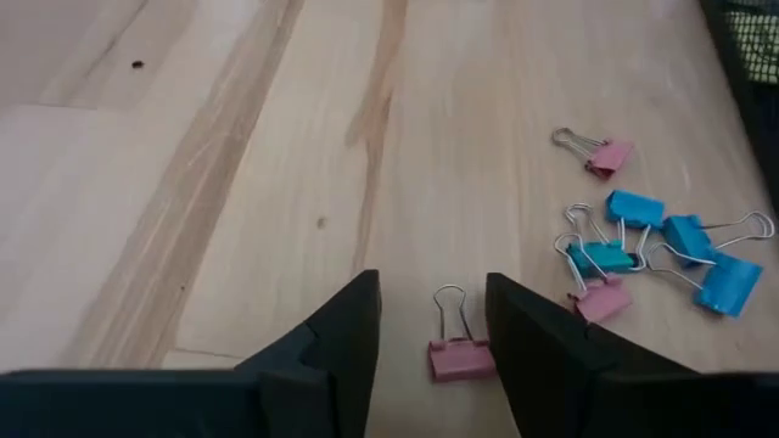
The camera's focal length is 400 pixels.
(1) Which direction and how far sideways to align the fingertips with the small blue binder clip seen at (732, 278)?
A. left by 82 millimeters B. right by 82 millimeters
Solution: B.
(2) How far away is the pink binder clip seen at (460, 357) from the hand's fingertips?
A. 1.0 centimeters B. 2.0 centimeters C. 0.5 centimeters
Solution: B.
